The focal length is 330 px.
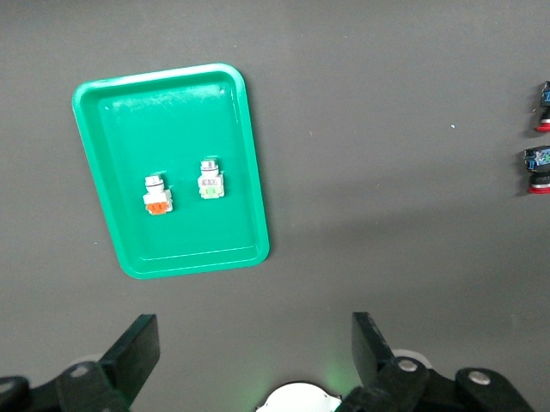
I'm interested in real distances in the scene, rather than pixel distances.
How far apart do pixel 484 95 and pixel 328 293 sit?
0.426 meters

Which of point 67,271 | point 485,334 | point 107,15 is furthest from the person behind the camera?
point 485,334

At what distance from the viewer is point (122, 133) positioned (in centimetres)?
53.7

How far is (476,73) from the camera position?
0.518m

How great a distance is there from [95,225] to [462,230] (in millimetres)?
655

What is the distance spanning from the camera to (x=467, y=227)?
595 millimetres

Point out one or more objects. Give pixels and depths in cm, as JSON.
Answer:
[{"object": "green tray", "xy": [190, 232], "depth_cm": 59.0}]

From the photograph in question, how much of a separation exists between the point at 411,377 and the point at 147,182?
0.517 metres

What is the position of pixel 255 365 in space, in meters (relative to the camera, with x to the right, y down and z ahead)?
(-0.045, 0.319, 0.679)

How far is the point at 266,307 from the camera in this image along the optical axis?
0.639 metres

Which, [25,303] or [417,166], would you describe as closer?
[417,166]

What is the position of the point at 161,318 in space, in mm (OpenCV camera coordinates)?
(-224, 210, 643)

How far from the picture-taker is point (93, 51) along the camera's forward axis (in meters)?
0.503

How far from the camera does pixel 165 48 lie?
0.503 meters

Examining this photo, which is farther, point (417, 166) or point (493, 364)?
point (493, 364)

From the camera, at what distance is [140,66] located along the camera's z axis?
510 millimetres

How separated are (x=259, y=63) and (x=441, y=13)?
281 mm

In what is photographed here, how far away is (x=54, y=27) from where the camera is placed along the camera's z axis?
1.616ft
